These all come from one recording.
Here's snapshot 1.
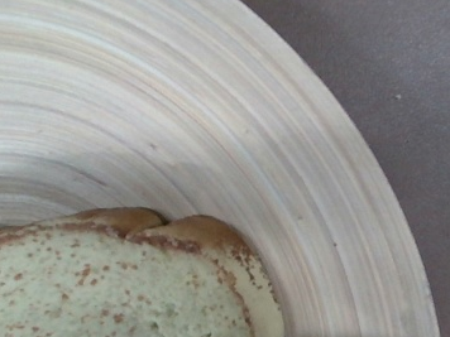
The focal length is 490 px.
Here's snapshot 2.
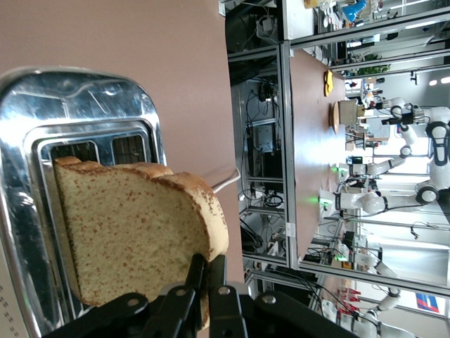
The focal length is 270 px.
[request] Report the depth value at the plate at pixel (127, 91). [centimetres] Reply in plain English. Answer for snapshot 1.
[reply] The depth of the plate at pixel (127, 91) is 15.4 centimetres.
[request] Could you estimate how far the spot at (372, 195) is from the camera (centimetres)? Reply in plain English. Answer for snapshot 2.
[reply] The distance from the camera to the spot at (372, 195) comes out to 178.4 centimetres.
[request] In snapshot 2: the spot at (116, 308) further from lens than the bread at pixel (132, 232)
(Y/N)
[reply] N
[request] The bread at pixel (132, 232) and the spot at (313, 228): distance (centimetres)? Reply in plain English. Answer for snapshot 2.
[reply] A string stretched from the bread at pixel (132, 232) to the spot at (313, 228) would measure 179.8 centimetres.
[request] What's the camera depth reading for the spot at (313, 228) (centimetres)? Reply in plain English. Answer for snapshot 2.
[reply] In camera coordinates, the spot at (313, 228) has a depth of 181.8 centimetres.
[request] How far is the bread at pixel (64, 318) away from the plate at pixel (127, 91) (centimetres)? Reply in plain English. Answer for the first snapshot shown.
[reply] The 3D distance between the bread at pixel (64, 318) and the plate at pixel (127, 91) comes to 7.0 centimetres.
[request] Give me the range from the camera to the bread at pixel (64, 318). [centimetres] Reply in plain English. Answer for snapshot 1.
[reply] Measured from the camera, the bread at pixel (64, 318) is 14.6 centimetres away.
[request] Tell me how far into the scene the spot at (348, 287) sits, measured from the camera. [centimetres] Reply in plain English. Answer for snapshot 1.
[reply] By my estimate, the spot at (348, 287) is 14.5 centimetres from the camera.
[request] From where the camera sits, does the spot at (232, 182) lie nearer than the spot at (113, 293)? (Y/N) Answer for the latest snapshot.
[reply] N
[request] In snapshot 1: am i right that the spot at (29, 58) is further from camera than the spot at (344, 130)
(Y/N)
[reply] Y
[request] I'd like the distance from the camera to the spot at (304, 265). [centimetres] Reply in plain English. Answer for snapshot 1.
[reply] The range from the camera to the spot at (304, 265) is 14.8 centimetres.
